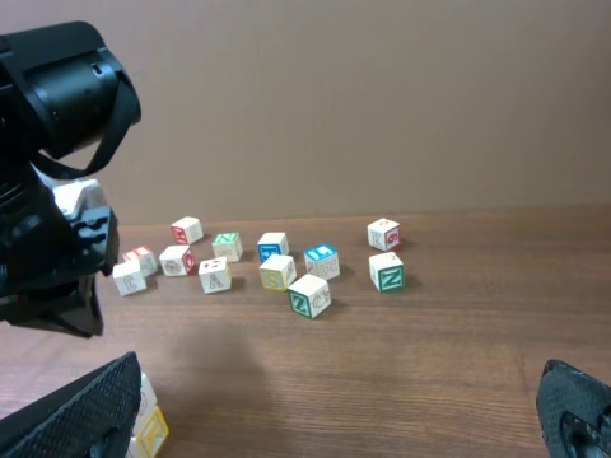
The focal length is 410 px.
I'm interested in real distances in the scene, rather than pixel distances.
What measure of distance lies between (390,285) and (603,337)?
0.200 m

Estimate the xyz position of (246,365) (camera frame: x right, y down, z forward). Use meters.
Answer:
(-0.052, 0.122, 0.375)

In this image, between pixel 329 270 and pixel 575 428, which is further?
pixel 329 270

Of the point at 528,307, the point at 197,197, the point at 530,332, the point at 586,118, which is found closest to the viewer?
the point at 530,332

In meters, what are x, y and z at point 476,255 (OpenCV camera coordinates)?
(0.206, 0.031, 0.480)

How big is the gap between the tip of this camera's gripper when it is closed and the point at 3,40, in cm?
25.1

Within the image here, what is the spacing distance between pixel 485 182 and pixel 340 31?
29.1 cm

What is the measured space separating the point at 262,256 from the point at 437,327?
244mm

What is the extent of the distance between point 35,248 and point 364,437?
246 millimetres

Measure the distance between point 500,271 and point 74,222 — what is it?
0.408 meters

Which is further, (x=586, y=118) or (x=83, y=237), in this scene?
(x=586, y=118)

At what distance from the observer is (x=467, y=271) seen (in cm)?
45.2

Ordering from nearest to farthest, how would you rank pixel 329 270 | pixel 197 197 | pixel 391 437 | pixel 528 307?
pixel 391 437
pixel 528 307
pixel 329 270
pixel 197 197

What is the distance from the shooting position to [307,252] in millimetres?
485

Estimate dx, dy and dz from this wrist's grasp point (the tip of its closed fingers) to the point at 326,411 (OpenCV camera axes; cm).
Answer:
(0.9, 10.5, 22.0)

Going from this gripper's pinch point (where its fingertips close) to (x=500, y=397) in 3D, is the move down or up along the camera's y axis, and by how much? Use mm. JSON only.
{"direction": "down", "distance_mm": 92}

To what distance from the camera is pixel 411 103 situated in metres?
0.555

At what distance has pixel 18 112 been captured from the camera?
23.4 cm

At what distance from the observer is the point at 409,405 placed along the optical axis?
305mm

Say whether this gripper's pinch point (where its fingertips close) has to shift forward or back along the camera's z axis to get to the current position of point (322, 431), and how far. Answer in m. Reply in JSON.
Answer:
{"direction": "forward", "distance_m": 0.204}

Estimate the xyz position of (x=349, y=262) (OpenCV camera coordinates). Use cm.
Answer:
(5.6, 4.2, 51.2)

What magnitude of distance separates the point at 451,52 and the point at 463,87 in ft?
0.155

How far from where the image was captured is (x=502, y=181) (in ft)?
1.874

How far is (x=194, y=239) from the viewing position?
63.8cm

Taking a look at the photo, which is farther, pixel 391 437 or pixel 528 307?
pixel 528 307

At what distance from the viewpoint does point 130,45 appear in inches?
24.05

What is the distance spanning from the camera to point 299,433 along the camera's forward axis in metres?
0.301
